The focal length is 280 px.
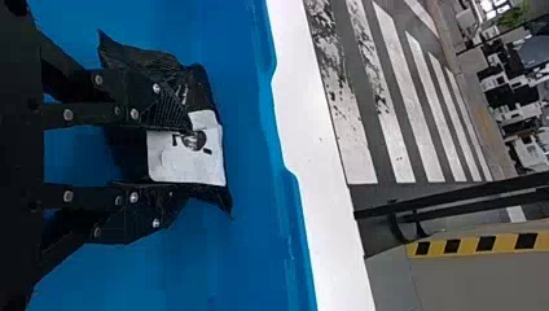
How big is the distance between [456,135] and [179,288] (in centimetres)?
434.4

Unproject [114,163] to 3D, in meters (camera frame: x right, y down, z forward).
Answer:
(-0.100, 0.006, 0.171)

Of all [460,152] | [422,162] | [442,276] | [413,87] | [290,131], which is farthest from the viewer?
[460,152]

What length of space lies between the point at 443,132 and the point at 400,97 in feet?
3.402

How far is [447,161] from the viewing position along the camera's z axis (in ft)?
10.349

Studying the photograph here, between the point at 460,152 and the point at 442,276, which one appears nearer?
the point at 442,276

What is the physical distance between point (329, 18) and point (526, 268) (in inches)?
83.67

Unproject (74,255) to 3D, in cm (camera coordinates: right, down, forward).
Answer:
(-10.6, 5.3, 14.5)

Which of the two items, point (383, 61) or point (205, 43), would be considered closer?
point (205, 43)

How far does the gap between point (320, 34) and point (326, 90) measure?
19.62 inches

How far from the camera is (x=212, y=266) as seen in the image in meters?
0.193

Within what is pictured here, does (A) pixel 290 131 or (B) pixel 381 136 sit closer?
(A) pixel 290 131

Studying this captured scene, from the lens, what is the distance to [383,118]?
2.366 meters

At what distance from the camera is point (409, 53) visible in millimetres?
3501

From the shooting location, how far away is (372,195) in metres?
1.866

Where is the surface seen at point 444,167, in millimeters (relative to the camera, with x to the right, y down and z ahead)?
(1799, 145, 3021)

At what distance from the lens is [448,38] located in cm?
504.5

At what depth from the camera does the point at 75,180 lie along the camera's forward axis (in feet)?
0.512

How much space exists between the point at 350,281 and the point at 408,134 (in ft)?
8.554

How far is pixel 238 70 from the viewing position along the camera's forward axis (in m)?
0.216

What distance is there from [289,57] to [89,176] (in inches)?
10.26

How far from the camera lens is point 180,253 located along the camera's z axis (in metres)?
0.182

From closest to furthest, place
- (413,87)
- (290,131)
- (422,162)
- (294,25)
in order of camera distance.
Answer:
1. (290,131)
2. (294,25)
3. (422,162)
4. (413,87)
